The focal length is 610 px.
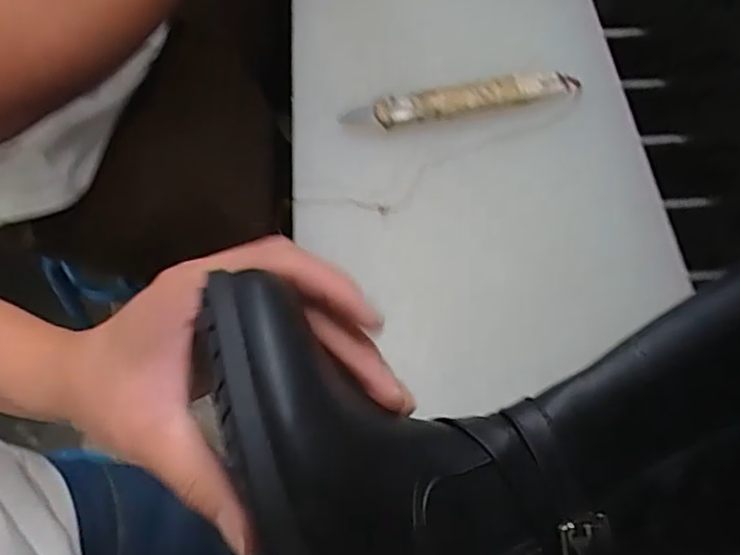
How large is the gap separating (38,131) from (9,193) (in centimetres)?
7.1

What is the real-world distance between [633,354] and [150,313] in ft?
0.708

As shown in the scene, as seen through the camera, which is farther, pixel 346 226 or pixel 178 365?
pixel 346 226

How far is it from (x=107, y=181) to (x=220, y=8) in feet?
0.693

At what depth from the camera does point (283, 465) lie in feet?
0.664

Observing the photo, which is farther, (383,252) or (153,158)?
(153,158)

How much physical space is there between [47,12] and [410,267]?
31.0 cm

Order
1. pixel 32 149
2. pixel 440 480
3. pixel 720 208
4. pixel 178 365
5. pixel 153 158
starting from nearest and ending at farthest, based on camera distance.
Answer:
pixel 440 480 < pixel 178 365 < pixel 720 208 < pixel 32 149 < pixel 153 158

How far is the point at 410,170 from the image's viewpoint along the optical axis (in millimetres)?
401

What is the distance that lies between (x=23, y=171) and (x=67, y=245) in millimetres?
126

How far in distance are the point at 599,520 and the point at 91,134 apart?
527 millimetres

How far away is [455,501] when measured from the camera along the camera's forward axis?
235 millimetres

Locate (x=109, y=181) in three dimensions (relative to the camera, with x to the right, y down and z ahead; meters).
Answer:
(-0.259, -0.095, 0.604)

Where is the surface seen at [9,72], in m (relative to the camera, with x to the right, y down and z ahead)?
(-0.246, -0.140, 0.415)

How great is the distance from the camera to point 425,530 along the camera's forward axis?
0.225m

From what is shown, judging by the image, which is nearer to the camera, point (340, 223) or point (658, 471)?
point (658, 471)

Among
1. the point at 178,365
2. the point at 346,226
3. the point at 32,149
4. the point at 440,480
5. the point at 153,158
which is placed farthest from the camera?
the point at 153,158

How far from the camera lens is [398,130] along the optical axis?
1.389ft

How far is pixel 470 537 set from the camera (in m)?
0.234

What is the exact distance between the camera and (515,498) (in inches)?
9.69

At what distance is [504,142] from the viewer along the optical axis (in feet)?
1.347

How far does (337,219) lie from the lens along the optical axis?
394 mm

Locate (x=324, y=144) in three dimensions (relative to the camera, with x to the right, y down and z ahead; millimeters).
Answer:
(-31, -93, 422)
